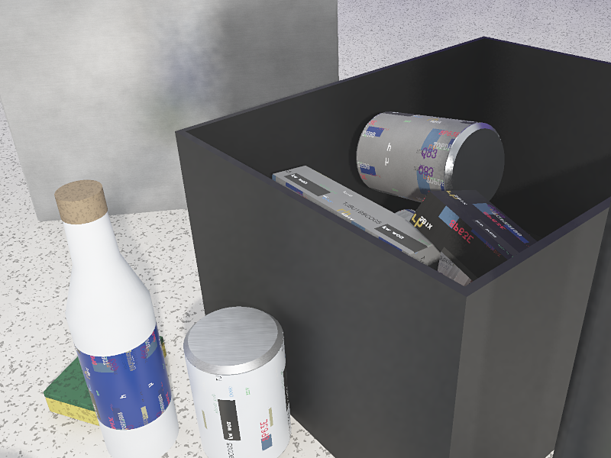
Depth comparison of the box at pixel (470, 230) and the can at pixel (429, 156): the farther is the can.
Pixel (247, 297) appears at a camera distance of 20.5 inches.
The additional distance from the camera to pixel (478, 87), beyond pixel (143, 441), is 9.9 inches.
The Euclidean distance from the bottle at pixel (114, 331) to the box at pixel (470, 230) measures 9.9 inches.
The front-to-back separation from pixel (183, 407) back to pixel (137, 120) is 9.4 inches.
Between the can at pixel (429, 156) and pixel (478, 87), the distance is 11.4 inches.
